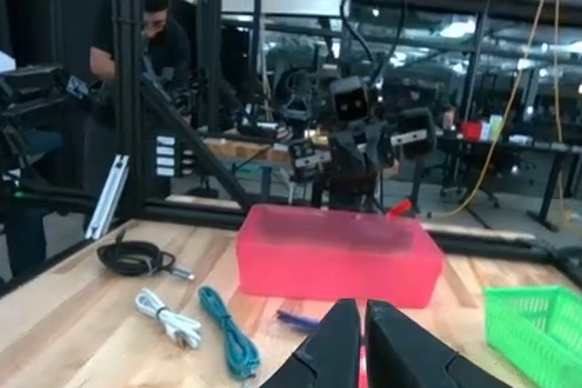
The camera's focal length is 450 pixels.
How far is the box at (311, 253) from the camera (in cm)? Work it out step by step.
Real size ≈ 24.8 cm
Opposite edges: (236, 247), (443, 265)
Apparent size = √((443 − 236)² + (265 − 247)²) = 208 px
Depth = focal length × real size ÷ apparent size = 450 × 24.8 ÷ 208 = 53.7 cm
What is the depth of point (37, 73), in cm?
83.3
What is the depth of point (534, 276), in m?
0.71
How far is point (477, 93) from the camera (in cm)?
429.0
